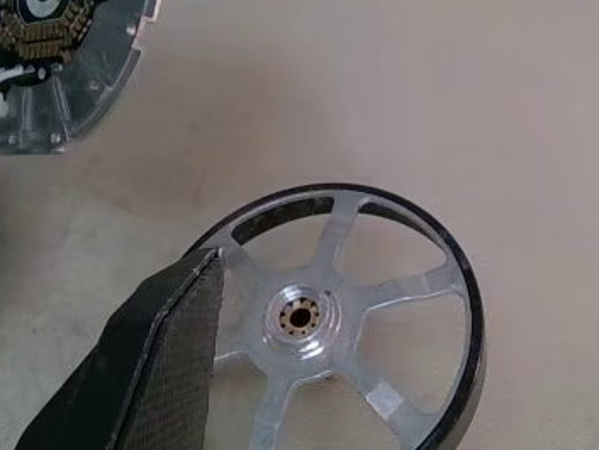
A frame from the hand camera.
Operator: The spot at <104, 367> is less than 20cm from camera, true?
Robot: yes
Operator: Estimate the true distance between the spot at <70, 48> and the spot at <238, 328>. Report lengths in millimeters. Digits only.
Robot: 83
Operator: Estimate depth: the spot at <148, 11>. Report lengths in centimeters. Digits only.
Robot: 15.4
